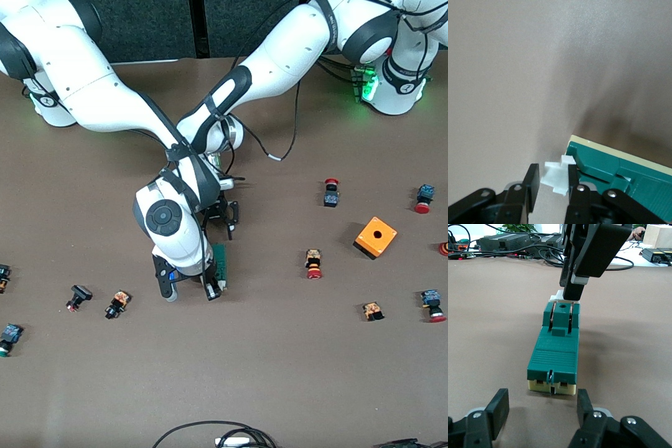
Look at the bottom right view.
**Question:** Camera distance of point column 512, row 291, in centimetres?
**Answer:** 37.7

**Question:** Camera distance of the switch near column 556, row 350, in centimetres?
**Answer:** 17.3

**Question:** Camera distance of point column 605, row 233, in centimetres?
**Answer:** 14.2

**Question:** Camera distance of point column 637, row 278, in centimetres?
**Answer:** 46.3

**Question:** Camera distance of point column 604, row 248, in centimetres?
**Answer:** 15.3

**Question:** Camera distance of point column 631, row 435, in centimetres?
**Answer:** 9.6

